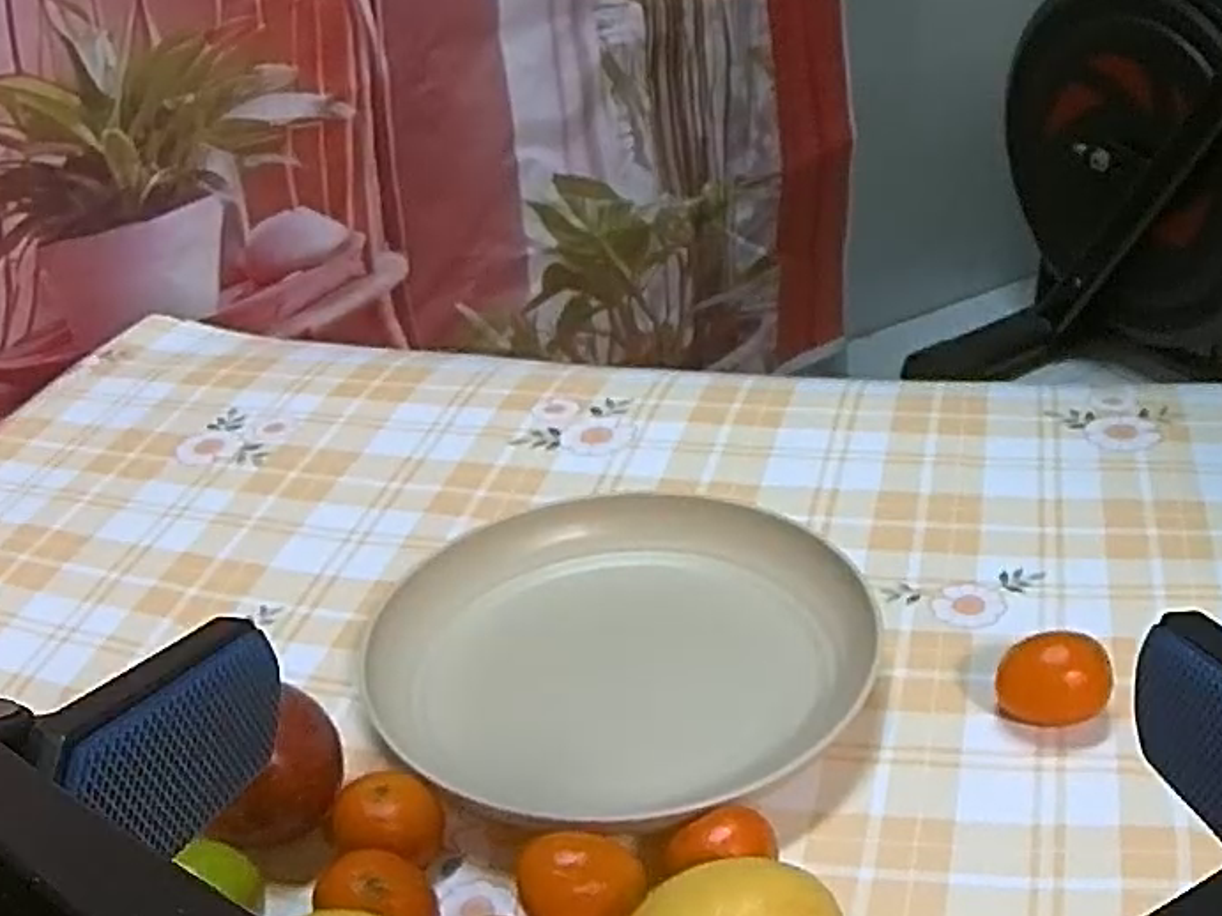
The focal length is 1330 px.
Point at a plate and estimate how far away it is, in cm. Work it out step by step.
Position in the image: (625, 656)
Edge pixels: (365, 662), (876, 662)
Span in pixels = 876 - 365 = 511 px
Physical span ≈ 19.4 cm
Distance = focal length · physical span / span in pixels = 1330 · 19.4 / 511 = 50.5 cm
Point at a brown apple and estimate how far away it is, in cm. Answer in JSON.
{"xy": [290, 809], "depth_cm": 40.3}
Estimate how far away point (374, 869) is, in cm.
37.2
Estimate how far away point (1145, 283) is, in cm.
159.2
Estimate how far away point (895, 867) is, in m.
0.404
